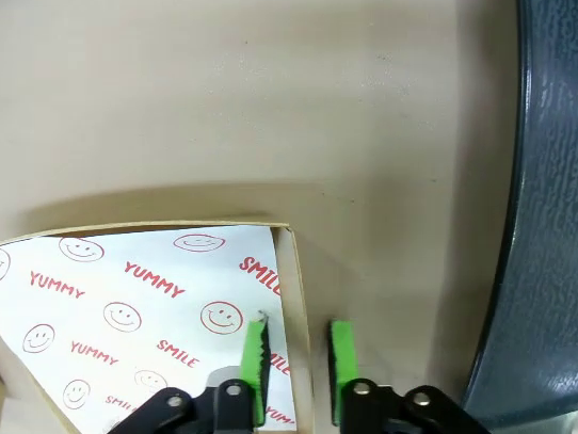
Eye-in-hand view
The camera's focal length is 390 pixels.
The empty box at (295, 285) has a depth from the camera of 14 centimeters.
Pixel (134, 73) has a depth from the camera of 12 centimeters.
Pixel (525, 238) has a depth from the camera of 13 centimeters.
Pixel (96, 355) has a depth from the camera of 16 centimeters.
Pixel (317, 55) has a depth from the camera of 12 centimeters.
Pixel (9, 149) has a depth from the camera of 13 centimeters.
